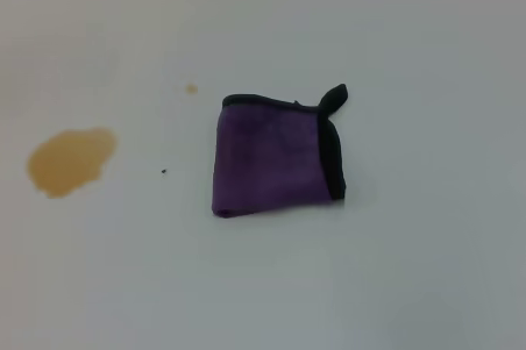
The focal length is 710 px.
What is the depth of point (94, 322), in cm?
52.1
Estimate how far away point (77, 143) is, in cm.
60.9
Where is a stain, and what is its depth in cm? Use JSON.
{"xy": [72, 158], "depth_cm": 60.1}
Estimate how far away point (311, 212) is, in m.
0.565
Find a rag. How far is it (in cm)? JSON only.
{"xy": [276, 162], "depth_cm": 57.3}
